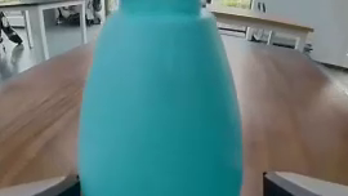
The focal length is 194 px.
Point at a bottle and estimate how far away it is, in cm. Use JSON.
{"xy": [160, 124], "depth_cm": 6.9}
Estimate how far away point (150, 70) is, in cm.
6.8
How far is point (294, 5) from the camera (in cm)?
328.4
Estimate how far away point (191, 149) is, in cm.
7.1
